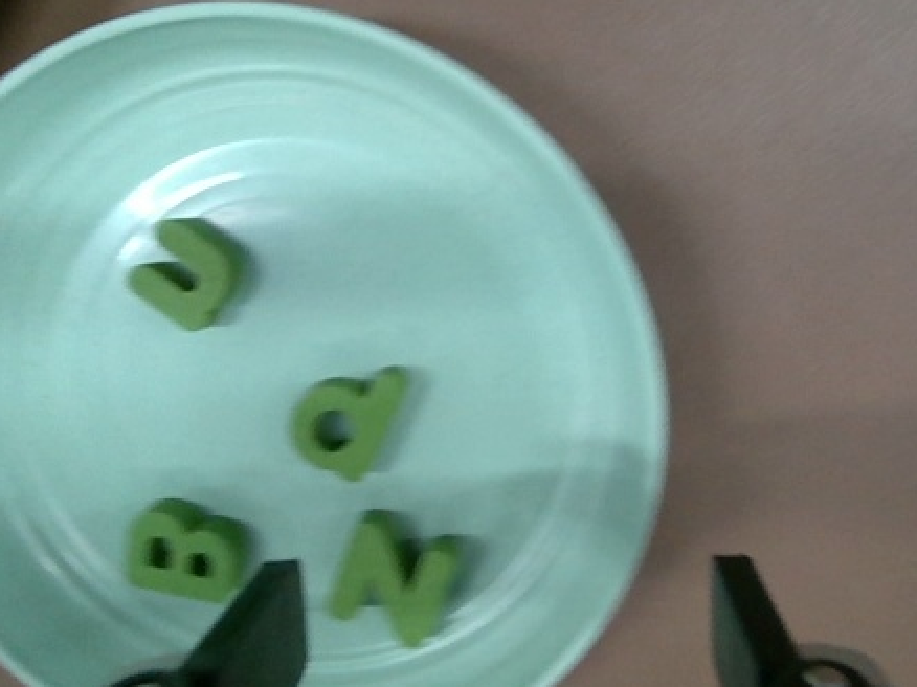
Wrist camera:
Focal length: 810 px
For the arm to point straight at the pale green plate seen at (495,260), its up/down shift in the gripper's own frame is 6.0 cm up.
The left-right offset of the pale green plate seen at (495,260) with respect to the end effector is 0.5 cm left.
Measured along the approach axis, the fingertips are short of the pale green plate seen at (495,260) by 4.9 cm.
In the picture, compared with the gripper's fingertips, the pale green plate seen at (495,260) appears higher.
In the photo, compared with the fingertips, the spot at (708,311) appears higher.
